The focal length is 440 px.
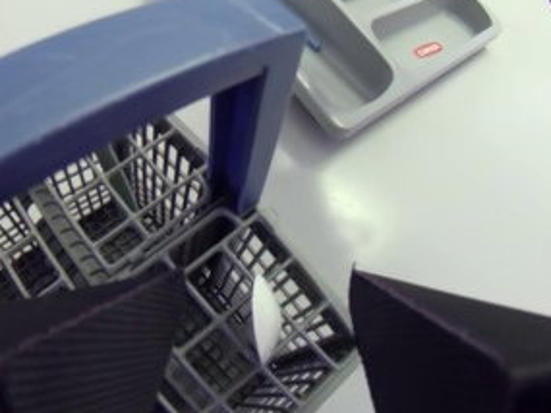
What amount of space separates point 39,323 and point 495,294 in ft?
1.068

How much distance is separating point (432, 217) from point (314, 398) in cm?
22.2

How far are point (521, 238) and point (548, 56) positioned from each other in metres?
0.298

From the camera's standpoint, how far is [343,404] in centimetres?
24.8

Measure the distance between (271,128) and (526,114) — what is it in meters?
0.409

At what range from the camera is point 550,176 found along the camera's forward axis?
0.373m

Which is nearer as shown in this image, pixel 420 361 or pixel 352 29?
pixel 420 361

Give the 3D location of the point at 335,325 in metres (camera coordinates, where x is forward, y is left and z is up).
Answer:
(0.146, -0.020, -0.041)

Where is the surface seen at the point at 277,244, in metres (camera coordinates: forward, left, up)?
(0.148, -0.001, -0.013)

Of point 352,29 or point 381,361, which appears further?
point 352,29

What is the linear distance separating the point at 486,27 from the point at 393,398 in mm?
456

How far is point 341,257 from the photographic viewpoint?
288mm

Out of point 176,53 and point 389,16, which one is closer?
point 176,53

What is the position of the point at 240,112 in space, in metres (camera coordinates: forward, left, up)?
(0.094, 0.008, 0.020)

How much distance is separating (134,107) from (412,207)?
0.290 metres

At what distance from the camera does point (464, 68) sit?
406 mm

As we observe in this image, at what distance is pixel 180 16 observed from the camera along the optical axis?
2.49 inches

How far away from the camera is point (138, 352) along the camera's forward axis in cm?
7.9

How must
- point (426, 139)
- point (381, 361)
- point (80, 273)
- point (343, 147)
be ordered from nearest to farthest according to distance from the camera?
1. point (381, 361)
2. point (80, 273)
3. point (343, 147)
4. point (426, 139)

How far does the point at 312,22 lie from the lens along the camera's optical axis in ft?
1.177

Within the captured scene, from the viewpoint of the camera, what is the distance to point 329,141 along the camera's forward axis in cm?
32.4

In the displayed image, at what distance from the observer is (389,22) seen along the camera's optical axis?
1.188 ft

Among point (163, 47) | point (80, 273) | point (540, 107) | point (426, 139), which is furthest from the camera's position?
point (540, 107)
